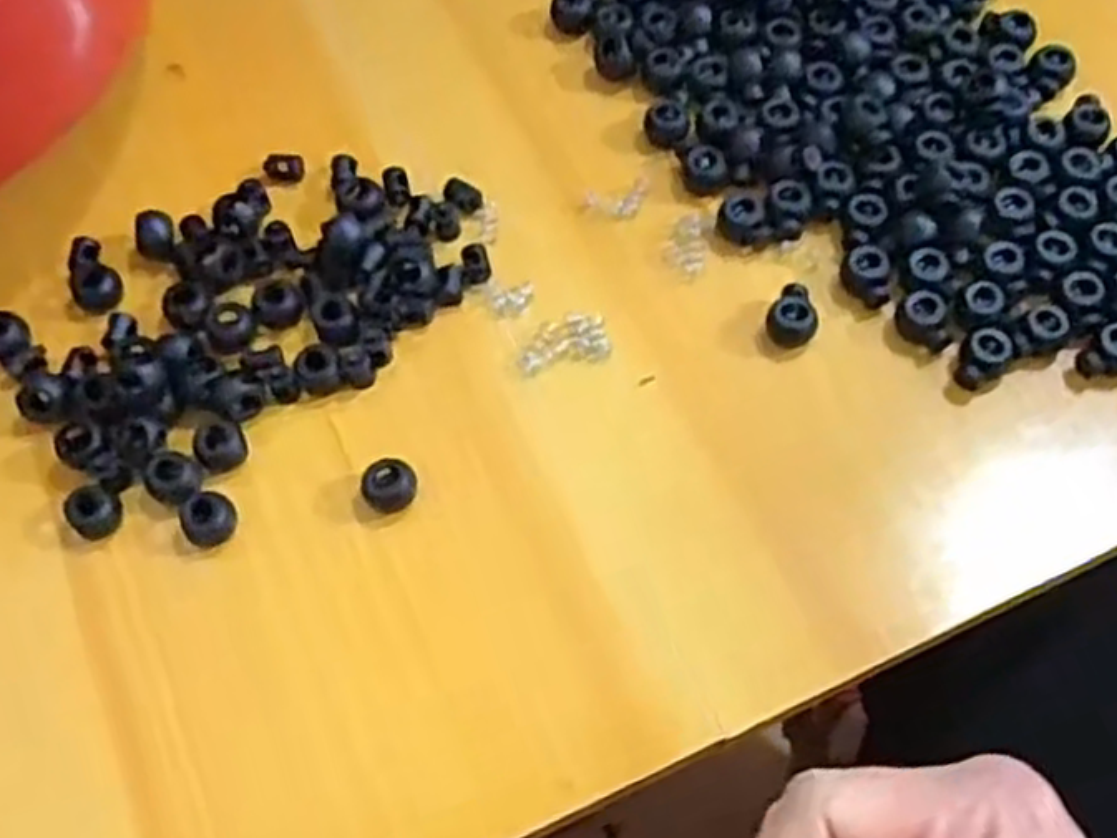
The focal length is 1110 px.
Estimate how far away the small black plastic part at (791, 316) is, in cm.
38.9
